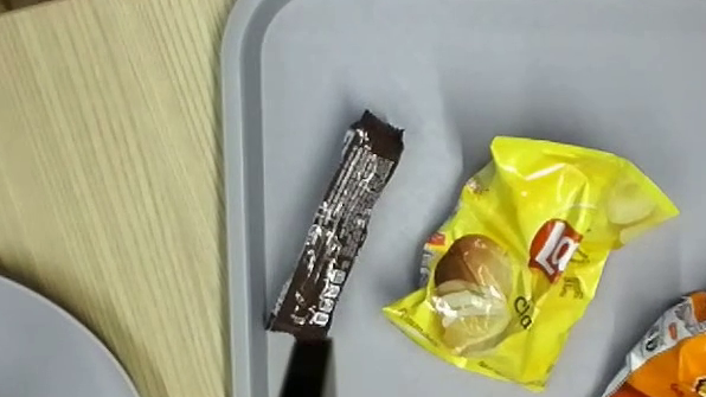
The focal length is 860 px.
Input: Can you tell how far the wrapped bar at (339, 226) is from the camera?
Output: Maybe 18.1 in.
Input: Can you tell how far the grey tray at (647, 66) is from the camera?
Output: Maybe 19.3 in.
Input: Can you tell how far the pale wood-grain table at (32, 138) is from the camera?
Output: Maybe 18.1 in.
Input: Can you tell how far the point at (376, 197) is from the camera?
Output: Maybe 18.1 in.
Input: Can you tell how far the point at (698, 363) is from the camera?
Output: Maybe 18.8 in.
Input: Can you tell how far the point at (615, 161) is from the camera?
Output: Maybe 17.5 in.
